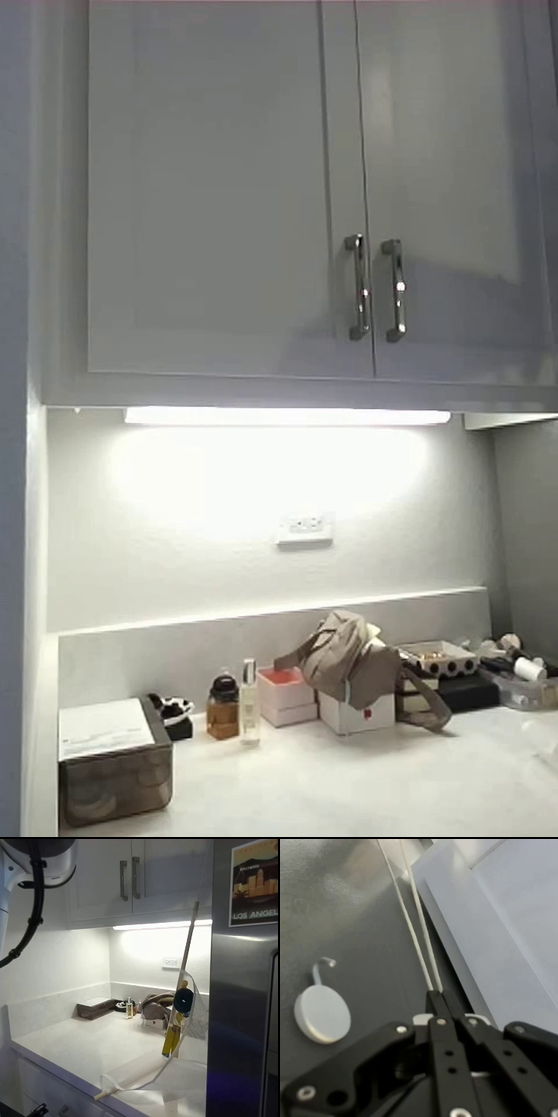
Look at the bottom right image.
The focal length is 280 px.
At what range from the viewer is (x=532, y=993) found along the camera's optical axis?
0.298 metres

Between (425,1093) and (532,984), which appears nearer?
(425,1093)

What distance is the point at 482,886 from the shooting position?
35.0 cm

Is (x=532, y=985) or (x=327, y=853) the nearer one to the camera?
(x=327, y=853)

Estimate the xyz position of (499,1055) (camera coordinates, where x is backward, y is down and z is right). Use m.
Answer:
(-0.099, 0.026, 0.027)

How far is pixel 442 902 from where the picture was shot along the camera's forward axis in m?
0.385

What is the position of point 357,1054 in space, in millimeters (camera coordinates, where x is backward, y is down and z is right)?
(-101, 28, -22)

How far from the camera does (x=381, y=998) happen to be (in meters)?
0.217

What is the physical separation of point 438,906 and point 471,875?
5.8 cm

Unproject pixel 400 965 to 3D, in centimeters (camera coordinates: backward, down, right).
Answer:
(-27.4, -1.2, -1.8)

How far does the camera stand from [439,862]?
39.7cm

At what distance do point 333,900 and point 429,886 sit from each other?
0.652ft

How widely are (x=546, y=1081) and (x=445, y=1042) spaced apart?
0.034 meters

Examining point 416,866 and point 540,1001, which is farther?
point 416,866

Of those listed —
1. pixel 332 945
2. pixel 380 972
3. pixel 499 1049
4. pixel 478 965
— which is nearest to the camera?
pixel 499 1049

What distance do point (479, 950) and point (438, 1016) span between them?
0.725 ft

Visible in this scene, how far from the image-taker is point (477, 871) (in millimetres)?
357

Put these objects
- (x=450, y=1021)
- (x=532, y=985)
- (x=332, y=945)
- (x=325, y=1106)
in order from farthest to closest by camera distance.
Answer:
(x=532, y=985) > (x=332, y=945) > (x=450, y=1021) > (x=325, y=1106)

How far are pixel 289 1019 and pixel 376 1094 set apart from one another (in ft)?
0.203

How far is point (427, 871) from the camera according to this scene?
1.340 feet

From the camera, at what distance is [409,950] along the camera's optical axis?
1.023ft

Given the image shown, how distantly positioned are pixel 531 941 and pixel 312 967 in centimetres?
22.8

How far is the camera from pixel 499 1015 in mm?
318
